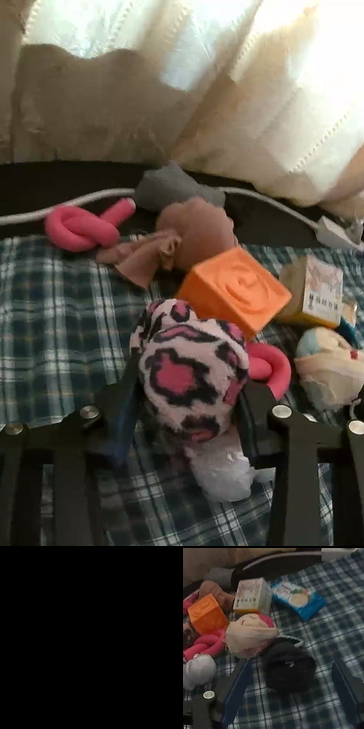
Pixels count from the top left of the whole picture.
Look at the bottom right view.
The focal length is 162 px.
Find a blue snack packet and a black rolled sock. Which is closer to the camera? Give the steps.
Blue snack packet: pixel (299, 598), depth ≈ 25.1 cm
Black rolled sock: pixel (289, 669), depth ≈ 15.1 cm
Depths: 15.1 < 25.1
Closer to the camera: black rolled sock
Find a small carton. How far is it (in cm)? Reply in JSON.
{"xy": [252, 596], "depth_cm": 23.2}
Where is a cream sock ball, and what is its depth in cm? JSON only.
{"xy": [252, 635], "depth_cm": 18.6}
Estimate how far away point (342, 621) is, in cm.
22.7
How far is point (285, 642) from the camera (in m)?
0.186
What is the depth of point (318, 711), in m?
0.149
